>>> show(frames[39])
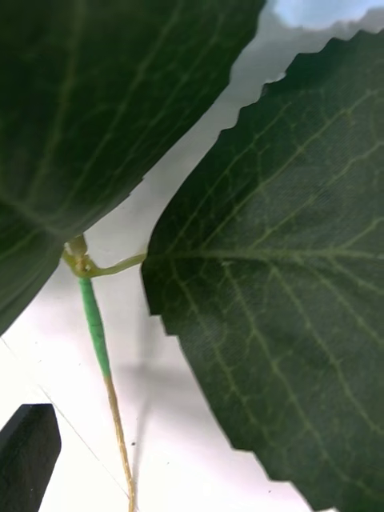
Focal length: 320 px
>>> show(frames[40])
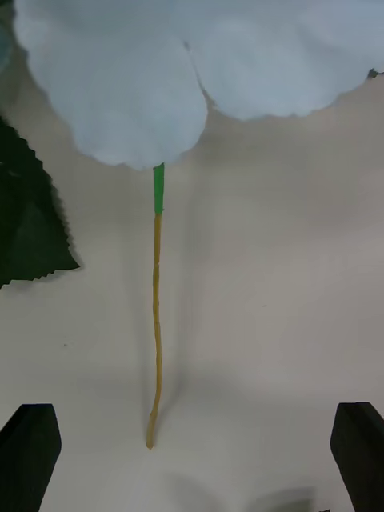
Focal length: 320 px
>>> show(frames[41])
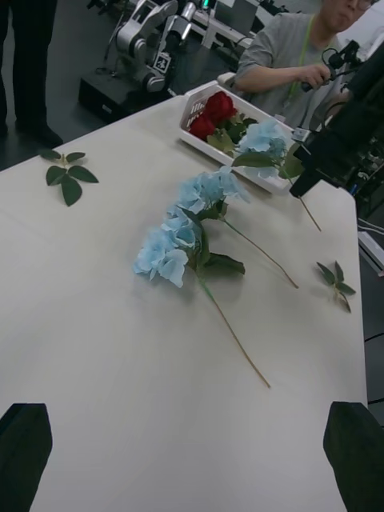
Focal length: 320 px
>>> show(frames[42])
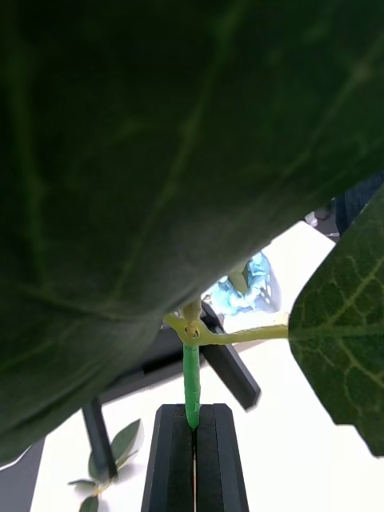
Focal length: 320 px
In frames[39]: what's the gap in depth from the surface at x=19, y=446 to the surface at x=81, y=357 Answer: The surface at x=81, y=357 is 5.2 cm farther back.
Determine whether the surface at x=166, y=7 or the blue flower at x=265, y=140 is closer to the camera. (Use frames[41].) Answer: I'd say the blue flower at x=265, y=140.
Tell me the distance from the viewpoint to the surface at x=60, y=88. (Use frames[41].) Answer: Somewhere near 239.8 cm.
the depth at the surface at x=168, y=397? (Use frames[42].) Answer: That's 56.0 cm.
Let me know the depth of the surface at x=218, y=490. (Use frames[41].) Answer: About 34.2 cm.
